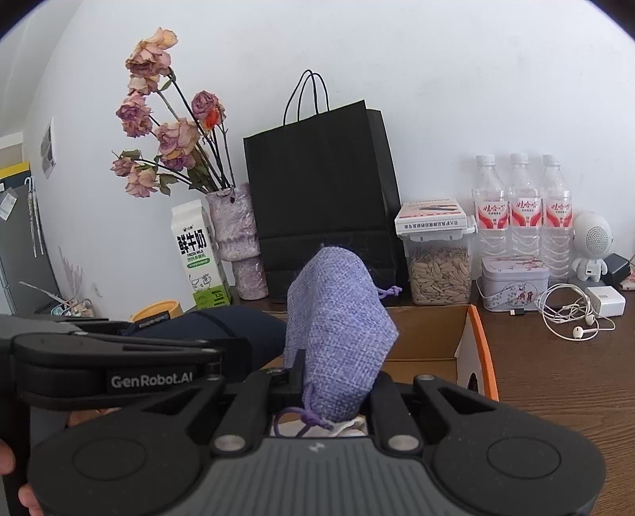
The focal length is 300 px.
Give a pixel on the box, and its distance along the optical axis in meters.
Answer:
[429, 337], 0.308 meters

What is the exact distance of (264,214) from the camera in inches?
20.97

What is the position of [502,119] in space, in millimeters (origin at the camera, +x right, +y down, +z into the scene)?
(315, -286, 374)

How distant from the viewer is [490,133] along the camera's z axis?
39.4 centimetres

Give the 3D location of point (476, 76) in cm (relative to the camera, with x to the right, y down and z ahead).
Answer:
(27.5, -36.5, 36.1)

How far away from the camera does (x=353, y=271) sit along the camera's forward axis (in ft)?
0.390

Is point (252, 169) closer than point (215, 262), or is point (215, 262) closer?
point (252, 169)

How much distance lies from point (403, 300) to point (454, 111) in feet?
1.141

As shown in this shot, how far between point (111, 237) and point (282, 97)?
1000mm

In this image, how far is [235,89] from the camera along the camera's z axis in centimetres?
56.0

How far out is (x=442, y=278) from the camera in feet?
1.378

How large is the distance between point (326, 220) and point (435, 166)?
8.71 inches

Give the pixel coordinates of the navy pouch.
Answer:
(246,330)

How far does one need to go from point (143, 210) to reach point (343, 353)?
40.63 inches

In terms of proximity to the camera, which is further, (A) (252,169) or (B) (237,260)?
(B) (237,260)

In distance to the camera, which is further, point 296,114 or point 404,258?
point 296,114

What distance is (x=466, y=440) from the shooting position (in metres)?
0.052

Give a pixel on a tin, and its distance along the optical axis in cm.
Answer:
(512, 278), 35.6 cm

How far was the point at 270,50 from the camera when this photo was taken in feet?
1.605

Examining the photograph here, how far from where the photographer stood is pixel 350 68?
1.475 feet
